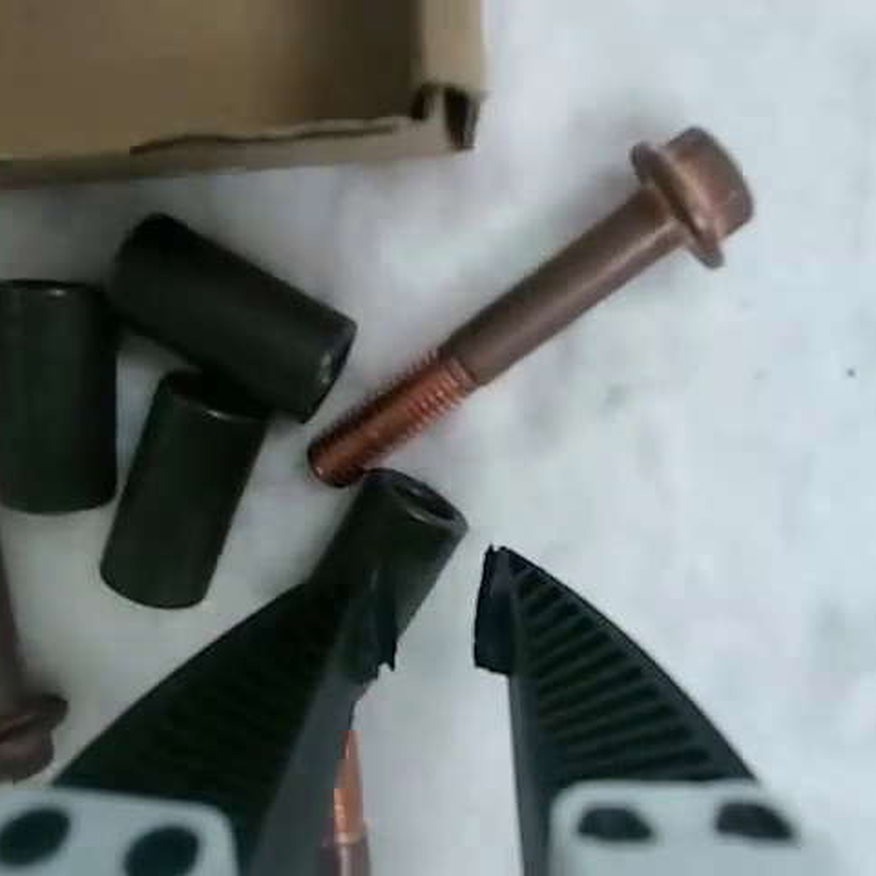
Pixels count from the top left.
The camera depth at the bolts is 12.3 cm.
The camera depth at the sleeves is 12.1 cm.
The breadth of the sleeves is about 1.7 cm.
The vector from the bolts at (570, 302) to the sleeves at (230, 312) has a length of 5.0 cm.
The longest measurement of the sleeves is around 3.6 cm.
